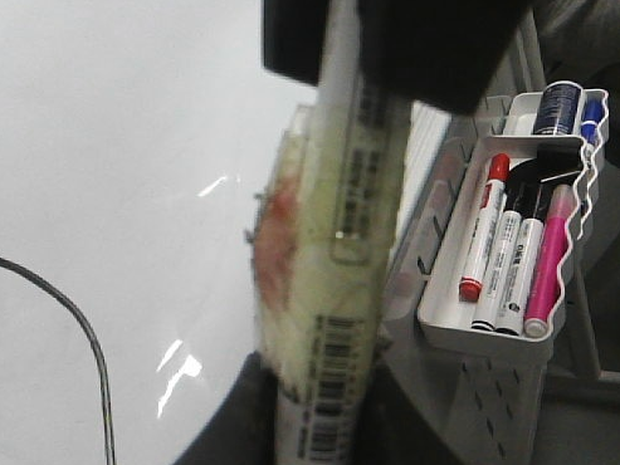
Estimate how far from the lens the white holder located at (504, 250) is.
In camera coordinates, the white holder located at (504, 250) has a depth of 43.8 centimeters.
